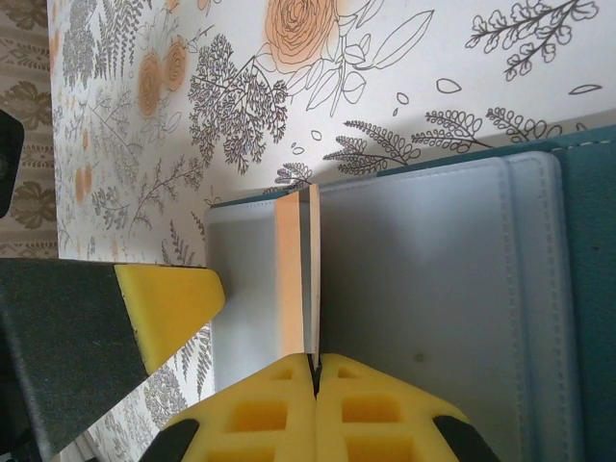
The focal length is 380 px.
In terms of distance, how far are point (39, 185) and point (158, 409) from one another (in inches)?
17.66

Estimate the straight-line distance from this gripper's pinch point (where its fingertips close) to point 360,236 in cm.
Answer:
3.8

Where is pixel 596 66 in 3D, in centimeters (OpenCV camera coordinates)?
(5.5, -3.1, 7.1)

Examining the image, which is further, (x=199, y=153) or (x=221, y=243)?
(x=199, y=153)

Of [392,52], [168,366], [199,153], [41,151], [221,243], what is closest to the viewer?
[392,52]

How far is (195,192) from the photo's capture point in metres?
0.20

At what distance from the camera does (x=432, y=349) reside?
9.0cm

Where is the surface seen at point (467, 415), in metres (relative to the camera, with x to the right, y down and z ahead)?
(0.036, 0.042, 0.085)

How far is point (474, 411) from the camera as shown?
8.3 cm

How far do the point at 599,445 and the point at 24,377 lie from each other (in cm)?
13.8

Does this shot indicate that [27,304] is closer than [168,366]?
Yes

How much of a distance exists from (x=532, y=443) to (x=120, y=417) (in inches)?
13.53

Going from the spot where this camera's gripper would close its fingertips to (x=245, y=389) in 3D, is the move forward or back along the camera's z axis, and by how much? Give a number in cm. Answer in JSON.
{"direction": "back", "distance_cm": 2.0}

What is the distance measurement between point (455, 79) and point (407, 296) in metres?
0.06

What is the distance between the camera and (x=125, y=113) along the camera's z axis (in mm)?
275

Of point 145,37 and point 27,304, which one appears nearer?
point 27,304

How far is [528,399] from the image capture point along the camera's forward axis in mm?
75

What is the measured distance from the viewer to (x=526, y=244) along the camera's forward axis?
73mm

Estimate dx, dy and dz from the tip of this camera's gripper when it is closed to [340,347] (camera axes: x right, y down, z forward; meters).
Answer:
(0.008, 0.000, 0.019)

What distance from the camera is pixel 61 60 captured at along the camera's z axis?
0.44 m

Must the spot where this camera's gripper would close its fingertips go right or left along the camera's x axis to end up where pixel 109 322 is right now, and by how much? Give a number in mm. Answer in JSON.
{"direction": "left", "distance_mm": 62}

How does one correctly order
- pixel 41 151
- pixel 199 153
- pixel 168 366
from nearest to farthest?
pixel 199 153, pixel 168 366, pixel 41 151

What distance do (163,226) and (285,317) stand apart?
0.14m

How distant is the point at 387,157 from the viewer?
10.7 cm

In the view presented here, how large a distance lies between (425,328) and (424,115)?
5.5cm

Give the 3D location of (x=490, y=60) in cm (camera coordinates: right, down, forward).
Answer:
(4.1, -3.9, 8.5)

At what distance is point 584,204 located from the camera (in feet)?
0.22
